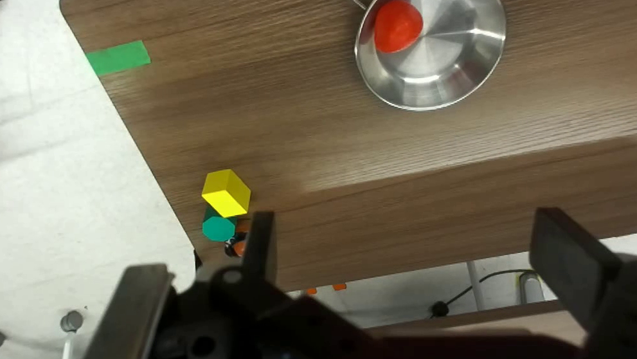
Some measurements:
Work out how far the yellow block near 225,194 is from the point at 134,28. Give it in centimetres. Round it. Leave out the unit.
19
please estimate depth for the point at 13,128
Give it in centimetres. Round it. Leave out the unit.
124
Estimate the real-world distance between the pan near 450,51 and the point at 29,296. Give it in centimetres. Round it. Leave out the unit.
182
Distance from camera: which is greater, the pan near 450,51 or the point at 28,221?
point at 28,221
